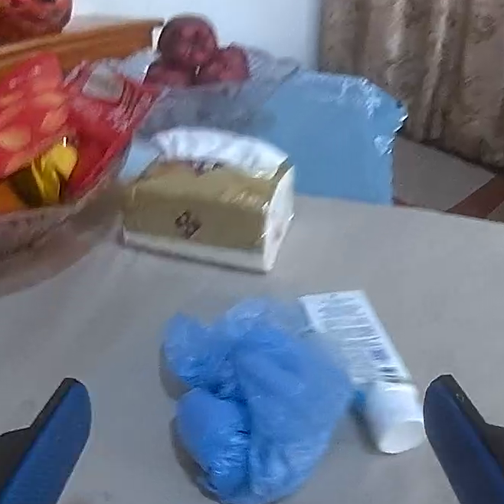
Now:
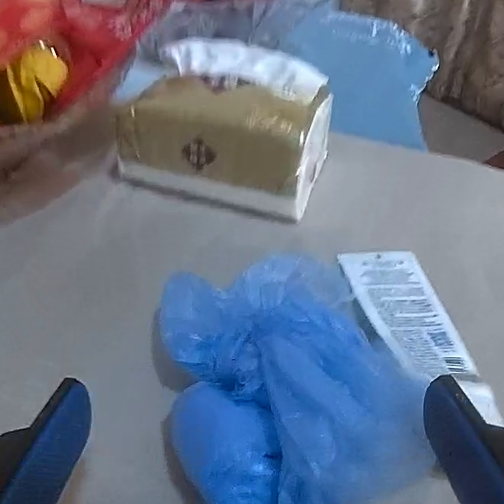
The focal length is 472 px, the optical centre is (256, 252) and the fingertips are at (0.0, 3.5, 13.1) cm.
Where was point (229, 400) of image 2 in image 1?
[215, 397]
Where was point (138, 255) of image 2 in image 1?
[144, 304]
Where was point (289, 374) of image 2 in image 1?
[256, 375]
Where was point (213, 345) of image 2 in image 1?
[203, 363]
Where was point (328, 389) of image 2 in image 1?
[287, 385]
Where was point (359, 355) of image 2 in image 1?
[313, 364]
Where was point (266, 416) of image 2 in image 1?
[242, 406]
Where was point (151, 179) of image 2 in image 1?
[150, 245]
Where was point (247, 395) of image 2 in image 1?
[228, 393]
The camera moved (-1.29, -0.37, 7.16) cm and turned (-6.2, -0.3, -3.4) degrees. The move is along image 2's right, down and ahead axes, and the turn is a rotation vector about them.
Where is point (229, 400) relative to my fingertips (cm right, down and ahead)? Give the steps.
Match in image 1: (215, 397)
Lens distortion: small
Without the rotation = (215, 397) rotated by (6.2, 0.3, 3.4) degrees = (212, 340)
Shift in y = 340 − 400 = -60 px
Pixels from centre = 340 − 252 = 88 px
Depth = (focal length × move down − pixels from centre × move ahead) ÷ shift = (472 × (-0.37) − 88 × 7.16) ÷ (-60) = (-174.64 − 630.08) ÷ (-60) = -804.72 ÷ (-60) = 13.4 cm
Right of the camera ≈ -0.8 cm
Down from the camera ≈ 4.4 cm
Offset = (right, down, depth) − fingertips = (-0.8, 4.4, 13.4) − (0.0, 3.5, 13.1) = (-0.8, 0.9, 0.3) cm
Between the fingers? yes
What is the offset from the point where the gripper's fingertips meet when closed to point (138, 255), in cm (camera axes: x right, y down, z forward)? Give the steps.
Match in image 1: (144, 304)
Lens distortion: small
Without the rotation = (144, 304) rotated by (6.2, 0.3, 3.4) degrees = (146, 246)
Shift in y = 246 − 255 = -9 px, too small to triangulate
Depth ≈ 24.0 cm
Right of the camera ≈ -6.2 cm
Down from the camera ≈ 0.2 cm
Offset = (right, down, depth) − fingertips = (-6.2, 0.2, 24.0) − (0.0, 3.5, 13.1) = (-6.2, -3.3, 10.9) cm
Between the fingers? no
